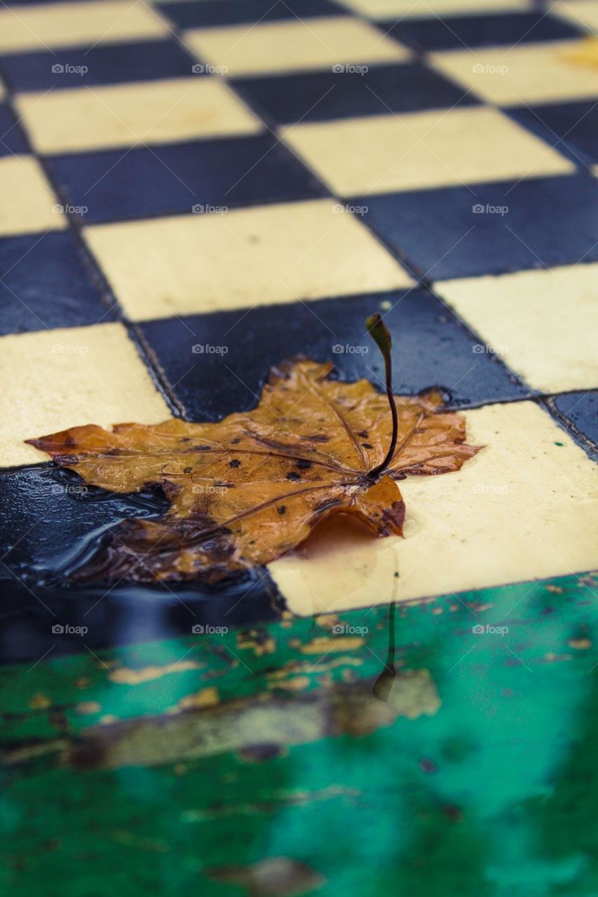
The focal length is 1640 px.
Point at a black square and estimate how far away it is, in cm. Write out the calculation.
Pixel: (320, 333)
Endpoints: (148, 350), (495, 358)
Apparent size = √((495 − 148)² + (358 − 350)²) = 347 px
True size ≈ 7.6 cm
Distance = focal length × true size / apparent size = 1640 × 7.6 / 347 = 35.9 cm
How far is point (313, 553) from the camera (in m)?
0.29
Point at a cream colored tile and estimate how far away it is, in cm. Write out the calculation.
Pixel: (242, 258)
Endpoints: (99, 263), (388, 253)
Apparent size = √((388 − 99)² + (263 − 253)²) = 289 px
True size ≈ 7.0 cm
Distance = focal length × true size / apparent size = 1640 × 7.0 / 289 = 39.7 cm
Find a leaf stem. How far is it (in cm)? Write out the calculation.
Pixel: (385, 350)
Endpoints: (376, 479), (378, 314)
Apparent size = √((378 − 376)² + (479 − 314)²) = 165 px
True size ≈ 2.7 cm
Distance = focal length × true size / apparent size = 1640 × 2.7 / 165 = 26.8 cm
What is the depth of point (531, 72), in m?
0.53
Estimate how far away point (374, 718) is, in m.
0.26
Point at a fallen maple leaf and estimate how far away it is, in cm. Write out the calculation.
Pixel: (261, 471)
Endpoints: (60, 464), (463, 428)
Apparent size = √((463 − 60)² + (464 − 428)²) = 405 px
True size ≈ 7.6 cm
Distance = focal length × true size / apparent size = 1640 × 7.6 / 405 = 30.8 cm
